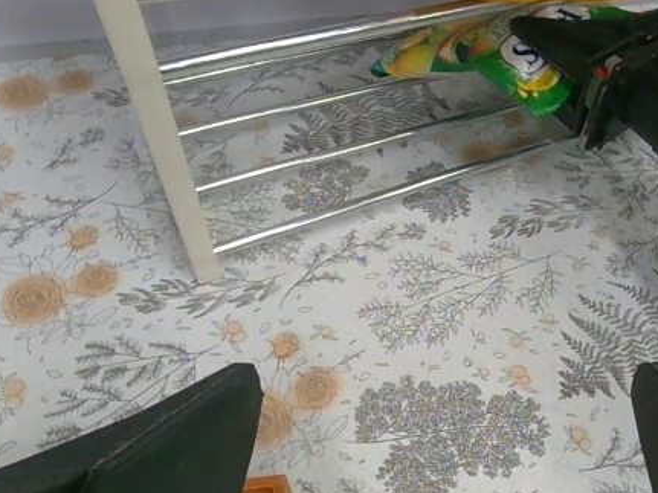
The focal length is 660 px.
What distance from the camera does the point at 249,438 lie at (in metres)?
0.14

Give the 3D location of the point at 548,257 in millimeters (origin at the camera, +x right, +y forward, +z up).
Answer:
(174, 501, -8)

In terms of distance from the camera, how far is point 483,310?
1.561 feet

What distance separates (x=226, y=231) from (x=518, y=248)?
8.86 inches

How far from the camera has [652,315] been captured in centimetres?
46.8

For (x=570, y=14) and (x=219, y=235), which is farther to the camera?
(x=219, y=235)

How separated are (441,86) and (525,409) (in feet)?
1.04

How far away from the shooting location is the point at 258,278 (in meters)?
0.50

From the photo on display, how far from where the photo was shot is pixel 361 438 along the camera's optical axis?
42.7cm

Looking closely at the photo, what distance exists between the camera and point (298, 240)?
51.6cm

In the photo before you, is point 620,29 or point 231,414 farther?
point 620,29

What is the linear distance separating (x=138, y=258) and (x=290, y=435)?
0.579ft

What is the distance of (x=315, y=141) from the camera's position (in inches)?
22.55

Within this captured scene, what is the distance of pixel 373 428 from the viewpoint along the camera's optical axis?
430mm

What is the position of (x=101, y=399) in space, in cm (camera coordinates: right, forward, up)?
(-14.2, 45.0, -9.9)

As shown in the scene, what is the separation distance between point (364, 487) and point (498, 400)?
108 millimetres

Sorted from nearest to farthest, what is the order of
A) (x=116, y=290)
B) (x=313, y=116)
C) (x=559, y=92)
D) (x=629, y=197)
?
1. (x=559, y=92)
2. (x=116, y=290)
3. (x=629, y=197)
4. (x=313, y=116)

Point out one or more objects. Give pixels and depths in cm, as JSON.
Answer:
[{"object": "floral cloth", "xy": [443, 394], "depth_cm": 44.1}]
